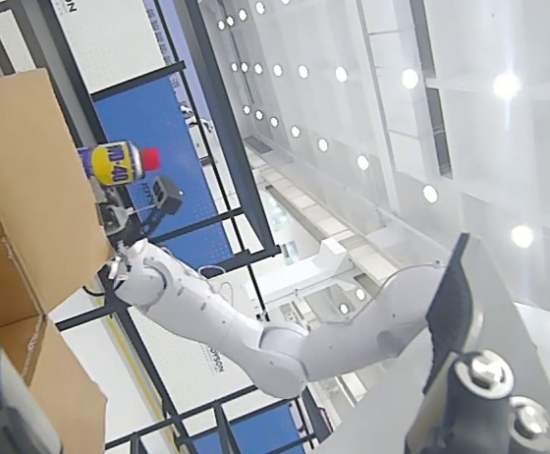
Please tell me the depth of pixel (25,190) as seen from the camera. About 44 cm.
Please tell me the depth of pixel (294,75) as seen from the camera. About 782 cm.
Please tell me the depth of pixel (342,222) as seen from the camera. About 778 cm.
Please tell me the depth of pixel (174,146) as seen from the camera. About 310 cm.
Please tell me the depth of pixel (2,259) as seen from the camera. About 41 cm.
Please tell me the depth of pixel (190,352) as seen from the camera. About 357 cm.
Give me the range from the camera to pixel (151,88). About 293 cm.
